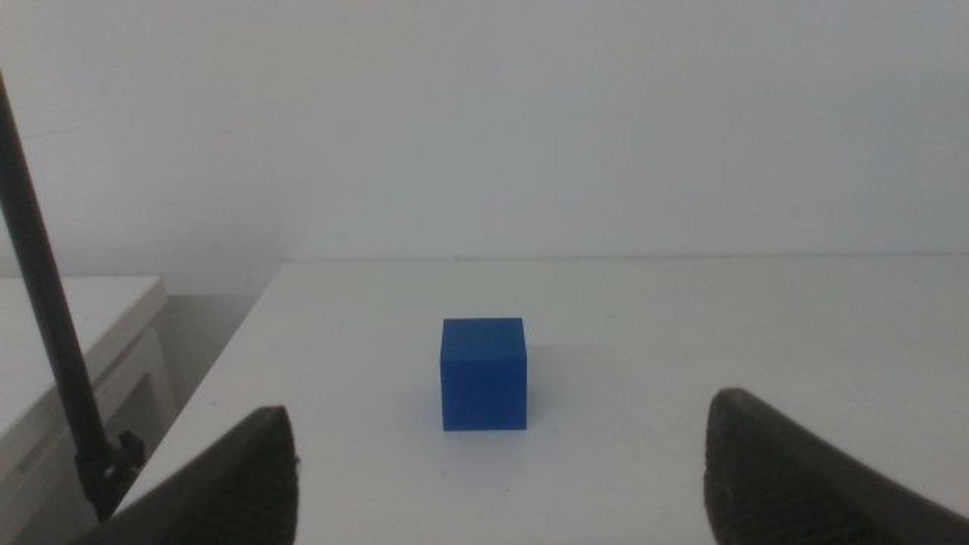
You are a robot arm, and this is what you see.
Would a person facing the camera see the blue cube at (482, 341) to the right of the thin dark rod at (21, 209)?
no

Would pushing the blue cube at (482, 341) to the left, as seen from the camera, move it toward the thin dark rod at (21, 209)?
yes

